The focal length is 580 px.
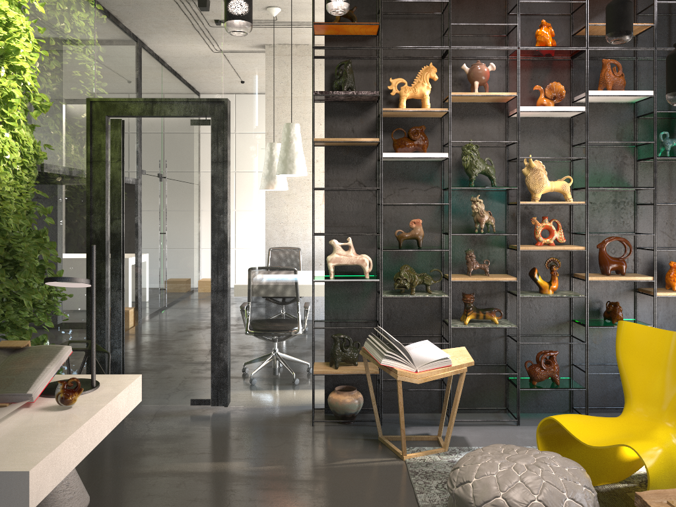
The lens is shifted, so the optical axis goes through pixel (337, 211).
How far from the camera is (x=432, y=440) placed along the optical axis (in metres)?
3.96

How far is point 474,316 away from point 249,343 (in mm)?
1725

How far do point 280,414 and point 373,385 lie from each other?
0.75 m

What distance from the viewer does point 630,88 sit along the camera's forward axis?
4.51 m

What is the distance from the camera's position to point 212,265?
4.54 m

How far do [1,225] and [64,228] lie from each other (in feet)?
2.20

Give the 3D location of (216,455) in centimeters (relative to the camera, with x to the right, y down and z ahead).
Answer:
(-77, 156, 373)

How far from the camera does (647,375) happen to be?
3356 millimetres

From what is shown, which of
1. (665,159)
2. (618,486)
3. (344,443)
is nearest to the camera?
(618,486)

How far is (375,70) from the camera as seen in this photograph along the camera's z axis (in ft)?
14.7

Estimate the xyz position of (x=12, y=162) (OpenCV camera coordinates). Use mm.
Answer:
(-2204, -329, 3959)

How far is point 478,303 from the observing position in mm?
4497

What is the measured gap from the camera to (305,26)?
4.55m

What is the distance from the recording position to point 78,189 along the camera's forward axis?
4.53 meters

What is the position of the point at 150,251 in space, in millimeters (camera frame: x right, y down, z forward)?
(-1467, 312, 4561)

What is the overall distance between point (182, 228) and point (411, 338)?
1.97 meters

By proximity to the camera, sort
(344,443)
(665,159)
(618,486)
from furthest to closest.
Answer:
(665,159), (344,443), (618,486)

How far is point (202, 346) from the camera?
4566mm

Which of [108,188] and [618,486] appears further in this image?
[108,188]

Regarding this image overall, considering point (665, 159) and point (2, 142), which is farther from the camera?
point (665, 159)

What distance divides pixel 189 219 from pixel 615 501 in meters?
3.35

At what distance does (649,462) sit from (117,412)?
241 centimetres

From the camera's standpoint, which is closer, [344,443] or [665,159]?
[344,443]
